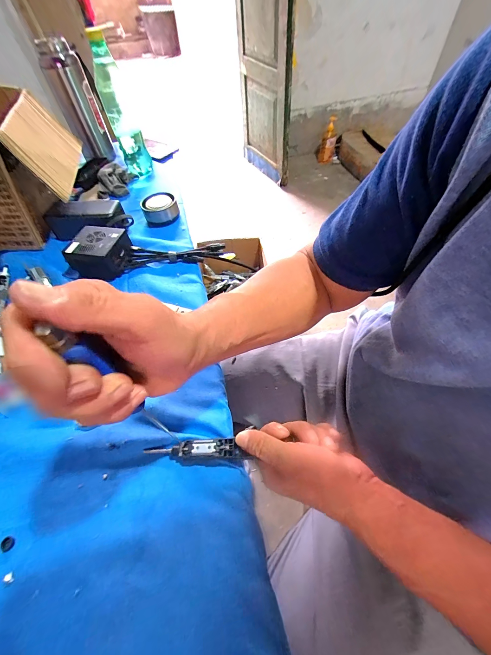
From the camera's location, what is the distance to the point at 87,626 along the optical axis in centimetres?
21.3

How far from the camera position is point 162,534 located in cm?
24.3

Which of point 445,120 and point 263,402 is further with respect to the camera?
point 263,402

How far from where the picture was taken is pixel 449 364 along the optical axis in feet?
0.684

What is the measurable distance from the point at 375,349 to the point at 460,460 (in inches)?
5.22

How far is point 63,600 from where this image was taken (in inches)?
8.68

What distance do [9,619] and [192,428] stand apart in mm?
195

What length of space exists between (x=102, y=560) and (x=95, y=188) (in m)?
0.653

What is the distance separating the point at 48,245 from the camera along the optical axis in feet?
1.621

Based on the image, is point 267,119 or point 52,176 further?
point 267,119

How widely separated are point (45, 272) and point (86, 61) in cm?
152.4

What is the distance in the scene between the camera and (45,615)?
217mm

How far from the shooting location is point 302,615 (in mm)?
293

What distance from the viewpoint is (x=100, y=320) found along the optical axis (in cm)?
13.4

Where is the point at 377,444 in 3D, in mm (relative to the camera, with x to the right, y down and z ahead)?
(150, 133, 309)

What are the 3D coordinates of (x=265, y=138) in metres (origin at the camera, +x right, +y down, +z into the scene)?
(0.121, -1.132, 1.633)

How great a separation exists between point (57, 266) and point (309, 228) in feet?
4.692

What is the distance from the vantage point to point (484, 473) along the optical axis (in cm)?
22.7

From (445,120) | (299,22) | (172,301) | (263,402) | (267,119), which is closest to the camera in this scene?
(445,120)

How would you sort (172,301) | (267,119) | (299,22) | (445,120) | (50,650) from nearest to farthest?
(445,120), (50,650), (172,301), (299,22), (267,119)

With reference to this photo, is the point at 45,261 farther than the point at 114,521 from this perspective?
Yes

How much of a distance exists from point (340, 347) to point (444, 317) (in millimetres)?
222

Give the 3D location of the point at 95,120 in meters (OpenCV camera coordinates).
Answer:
(-0.354, -0.489, 0.646)
